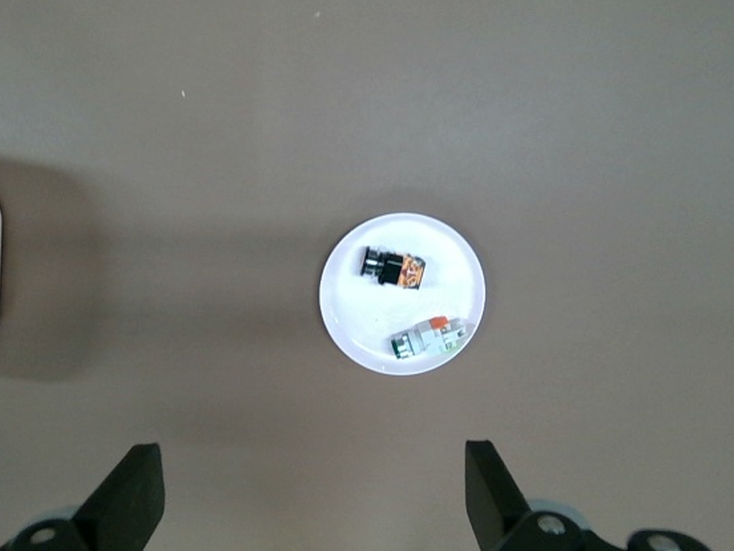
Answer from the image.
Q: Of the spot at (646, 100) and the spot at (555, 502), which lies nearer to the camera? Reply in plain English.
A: The spot at (646, 100) is closest.
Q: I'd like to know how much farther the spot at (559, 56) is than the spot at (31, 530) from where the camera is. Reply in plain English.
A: The spot at (559, 56) sits 429 mm further back.
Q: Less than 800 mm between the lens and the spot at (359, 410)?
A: Yes
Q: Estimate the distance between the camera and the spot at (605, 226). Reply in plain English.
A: Close to 565 mm.
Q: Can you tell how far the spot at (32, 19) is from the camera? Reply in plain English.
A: Depth: 520 mm.
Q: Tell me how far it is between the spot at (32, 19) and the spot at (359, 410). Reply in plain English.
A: ~556 mm
